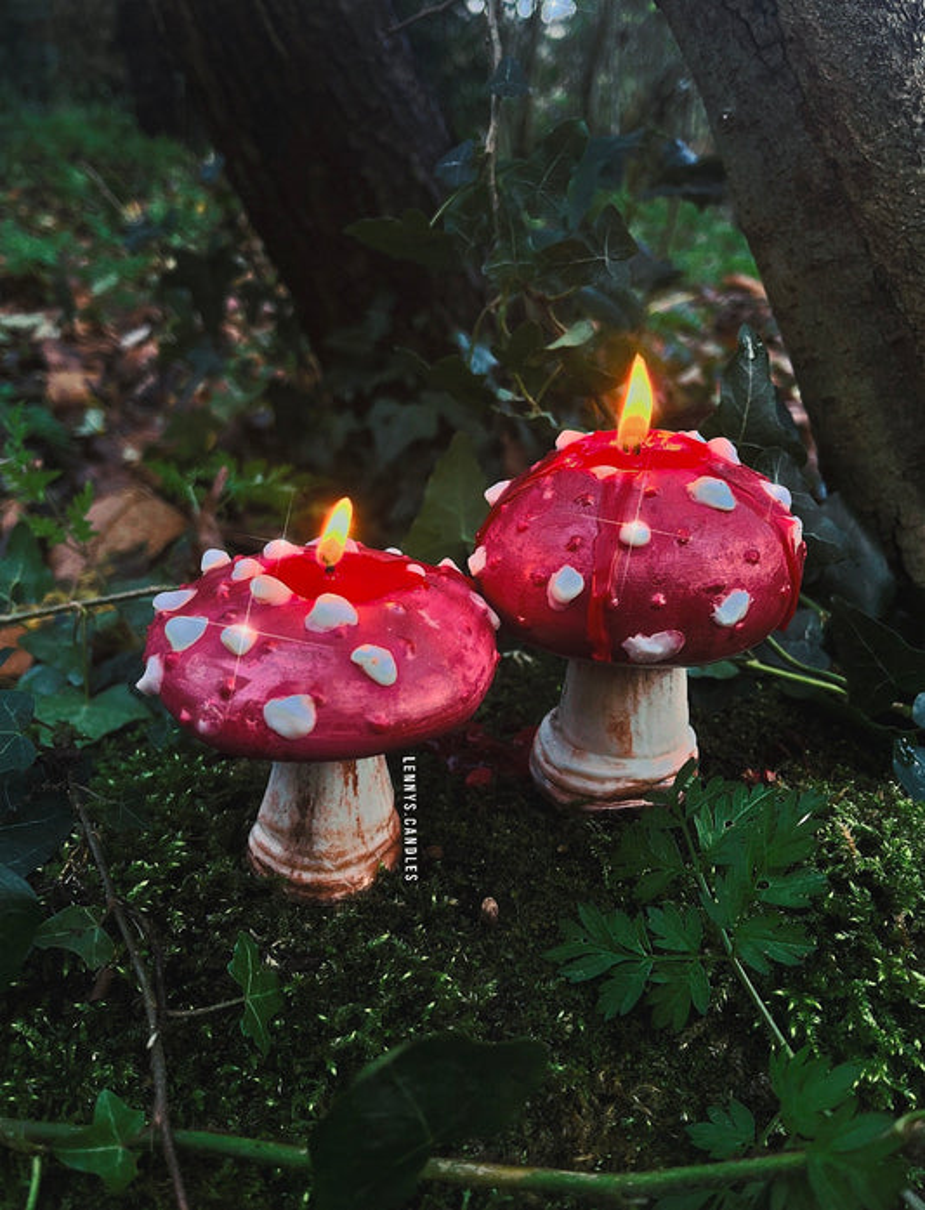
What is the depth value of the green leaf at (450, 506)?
approx. 14.1in
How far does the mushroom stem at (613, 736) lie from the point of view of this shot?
approx. 12.1in
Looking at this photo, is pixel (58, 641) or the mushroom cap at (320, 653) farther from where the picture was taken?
pixel (58, 641)
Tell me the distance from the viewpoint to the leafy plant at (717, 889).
approx. 10.1in
